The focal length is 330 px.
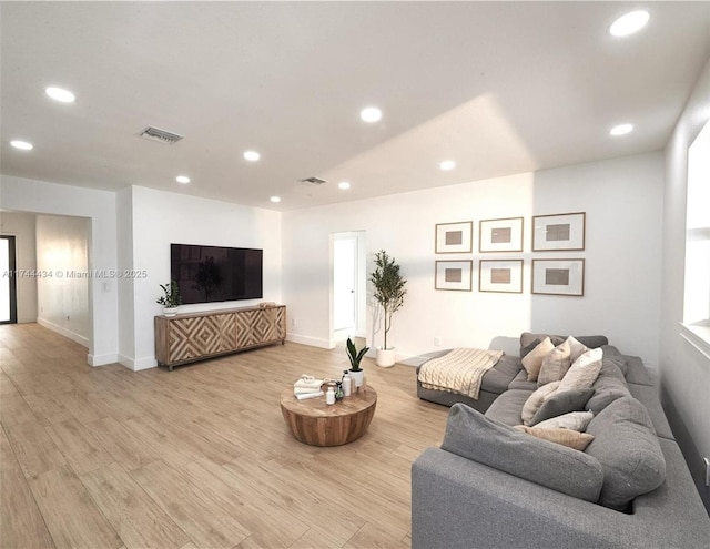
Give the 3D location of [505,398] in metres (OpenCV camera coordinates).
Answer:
(1.21, 1.00, 2.63)

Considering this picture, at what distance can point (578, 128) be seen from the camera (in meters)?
2.63

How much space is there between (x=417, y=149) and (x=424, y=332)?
8.62 feet

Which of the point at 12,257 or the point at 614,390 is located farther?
the point at 12,257

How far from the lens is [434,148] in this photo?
10.1 ft

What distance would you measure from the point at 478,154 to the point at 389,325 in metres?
2.78

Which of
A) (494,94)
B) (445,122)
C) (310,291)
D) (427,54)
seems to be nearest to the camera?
(427,54)

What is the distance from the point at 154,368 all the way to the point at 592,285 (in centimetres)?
569

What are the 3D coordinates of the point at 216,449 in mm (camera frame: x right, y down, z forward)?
(-1094, 1389, 2582)

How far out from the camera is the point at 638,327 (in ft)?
10.8

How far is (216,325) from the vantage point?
5023mm

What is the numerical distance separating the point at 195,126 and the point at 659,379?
4772 mm

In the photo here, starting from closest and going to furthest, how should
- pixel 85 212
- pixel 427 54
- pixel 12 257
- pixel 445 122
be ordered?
1. pixel 427 54
2. pixel 445 122
3. pixel 85 212
4. pixel 12 257

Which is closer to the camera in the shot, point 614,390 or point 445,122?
point 614,390

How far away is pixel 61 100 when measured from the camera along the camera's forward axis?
7.22 ft

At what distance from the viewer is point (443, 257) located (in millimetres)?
4543

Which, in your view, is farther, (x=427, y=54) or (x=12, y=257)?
(x=12, y=257)

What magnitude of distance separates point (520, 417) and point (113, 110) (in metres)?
3.61

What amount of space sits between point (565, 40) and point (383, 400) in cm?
327

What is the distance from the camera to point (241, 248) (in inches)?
228

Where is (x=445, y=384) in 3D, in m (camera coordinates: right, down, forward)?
(0.90, 1.09, 3.24)

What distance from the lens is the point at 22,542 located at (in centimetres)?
170

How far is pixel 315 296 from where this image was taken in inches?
235
